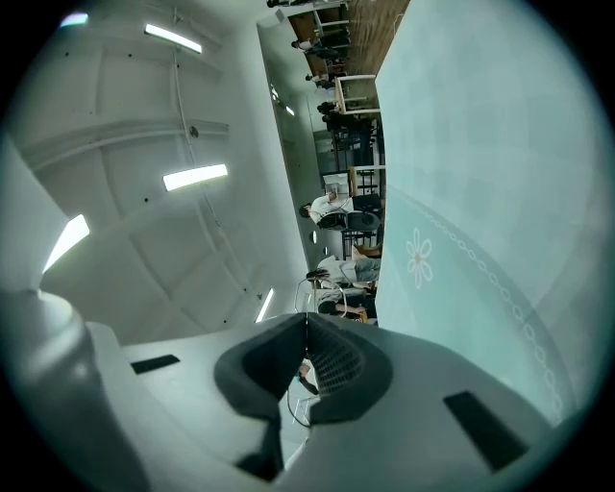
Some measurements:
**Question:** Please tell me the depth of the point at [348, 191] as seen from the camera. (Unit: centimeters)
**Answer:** I'd estimate 238.0 centimeters.

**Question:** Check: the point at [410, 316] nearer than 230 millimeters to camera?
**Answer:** no

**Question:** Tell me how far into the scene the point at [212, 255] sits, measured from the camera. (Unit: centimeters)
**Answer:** The point at [212, 255] sits about 295.1 centimeters away.

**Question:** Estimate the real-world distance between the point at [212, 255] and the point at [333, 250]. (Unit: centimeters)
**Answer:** Roughly 470.5 centimeters in a straight line.

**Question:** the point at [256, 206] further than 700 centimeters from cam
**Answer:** no

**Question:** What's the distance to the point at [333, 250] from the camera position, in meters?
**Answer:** 6.276 meters.

